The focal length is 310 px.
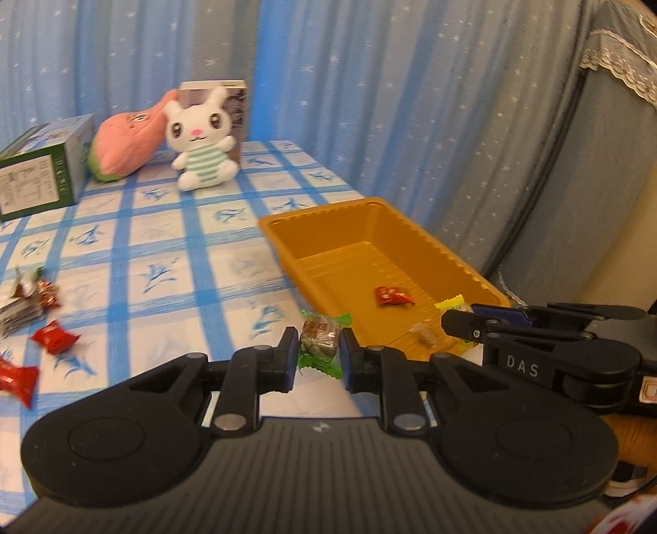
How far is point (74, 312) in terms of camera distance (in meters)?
0.280

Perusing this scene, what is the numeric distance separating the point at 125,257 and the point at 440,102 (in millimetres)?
960

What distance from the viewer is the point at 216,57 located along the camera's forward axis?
1.948ft

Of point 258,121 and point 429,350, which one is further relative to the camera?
point 258,121

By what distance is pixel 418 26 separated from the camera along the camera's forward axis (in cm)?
62.4

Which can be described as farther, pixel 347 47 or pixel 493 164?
pixel 493 164

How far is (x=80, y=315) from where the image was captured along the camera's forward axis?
0.920 ft

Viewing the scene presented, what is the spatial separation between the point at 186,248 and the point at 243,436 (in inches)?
15.50

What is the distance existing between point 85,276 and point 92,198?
0.745 feet

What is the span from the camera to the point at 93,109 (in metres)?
0.617

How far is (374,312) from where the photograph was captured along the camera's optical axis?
37.5cm

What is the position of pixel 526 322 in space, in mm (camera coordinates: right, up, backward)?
(144, -44, -177)

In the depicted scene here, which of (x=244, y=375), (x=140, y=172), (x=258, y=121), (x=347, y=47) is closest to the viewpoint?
(x=244, y=375)

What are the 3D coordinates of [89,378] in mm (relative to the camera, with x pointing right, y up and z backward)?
(-235, -120, -230)

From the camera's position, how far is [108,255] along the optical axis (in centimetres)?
36.2

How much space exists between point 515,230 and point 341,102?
2.931ft

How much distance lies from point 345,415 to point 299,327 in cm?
11.4

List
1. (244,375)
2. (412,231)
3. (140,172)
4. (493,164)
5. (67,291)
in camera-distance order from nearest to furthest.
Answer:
(244,375) < (67,291) < (412,231) < (140,172) < (493,164)

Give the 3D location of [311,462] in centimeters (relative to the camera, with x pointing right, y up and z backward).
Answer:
(-0.2, -3.8, -4.9)

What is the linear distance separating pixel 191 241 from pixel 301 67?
59.2 cm

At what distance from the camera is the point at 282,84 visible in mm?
743

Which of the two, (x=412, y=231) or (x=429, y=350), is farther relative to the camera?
(x=412, y=231)

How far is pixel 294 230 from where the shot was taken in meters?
0.404
